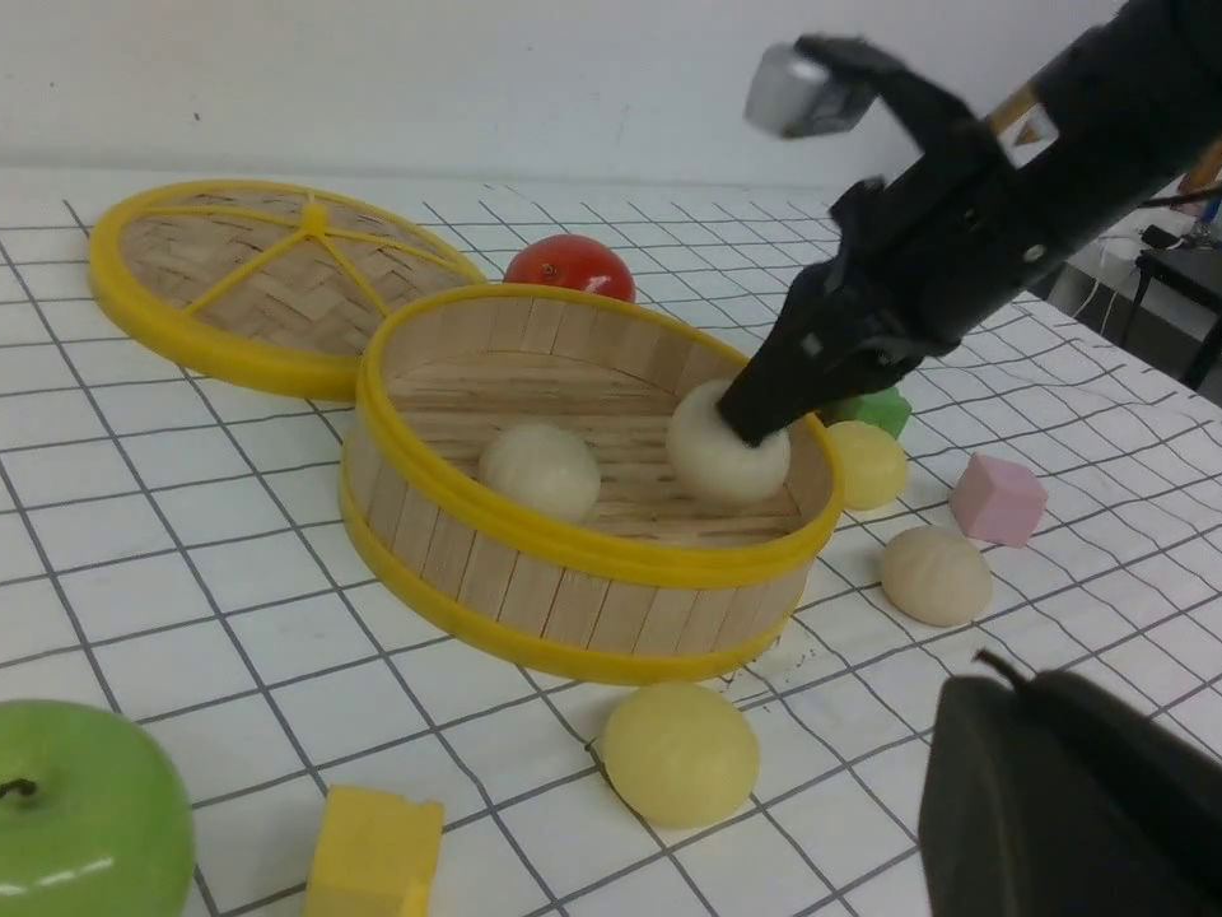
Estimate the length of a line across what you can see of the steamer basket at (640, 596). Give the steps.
Physical size ~ 19.5 cm
Edges: (357, 411), (811, 562)
Size in the image = sqrt((811 - 357)**2 + (562 - 411)**2) = 478 px
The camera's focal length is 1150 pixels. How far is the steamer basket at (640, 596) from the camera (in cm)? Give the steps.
Distance = focal length * physical size / size in the image = 1150 * 19.5 / 478 = 46.9 cm
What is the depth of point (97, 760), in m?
0.285
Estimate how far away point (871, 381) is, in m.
0.441
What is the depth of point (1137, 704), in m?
0.546
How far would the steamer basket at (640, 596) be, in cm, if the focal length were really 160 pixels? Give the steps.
Distance = focal length * physical size / size in the image = 160 * 19.5 / 478 = 6.5 cm
